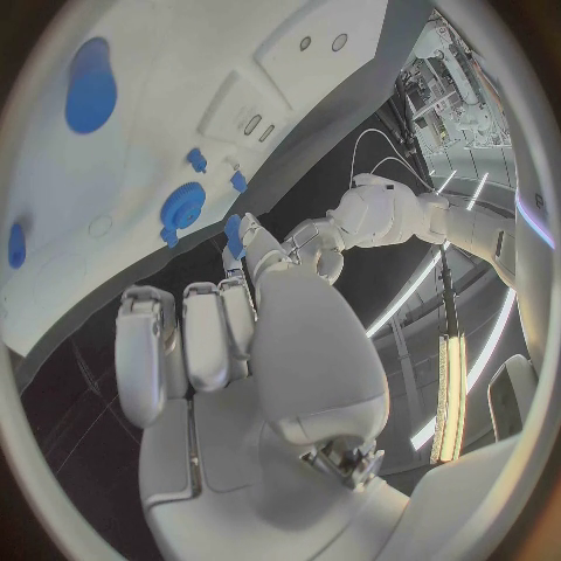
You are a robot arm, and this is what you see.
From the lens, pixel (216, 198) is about 24 centimetres away.
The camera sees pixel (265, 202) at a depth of 56 centimetres.
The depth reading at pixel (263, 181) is 35 centimetres.
